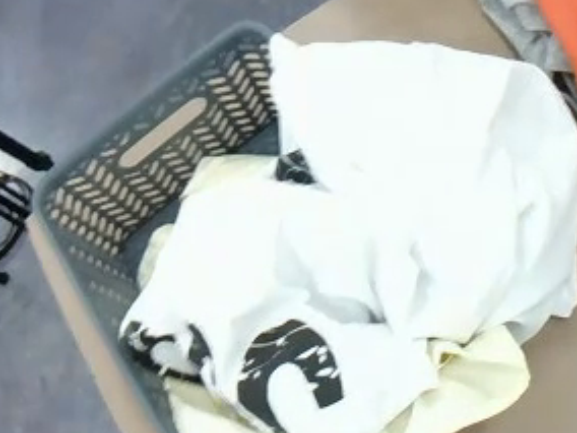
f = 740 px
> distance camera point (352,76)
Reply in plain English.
The camera sees point (352,76) at a depth of 48.7 centimetres.
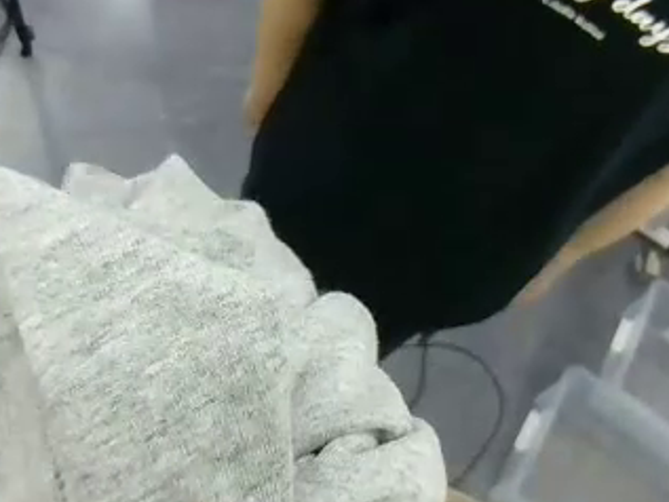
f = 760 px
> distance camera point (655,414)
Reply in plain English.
The camera sees point (655,414) at a depth of 169.8 centimetres.
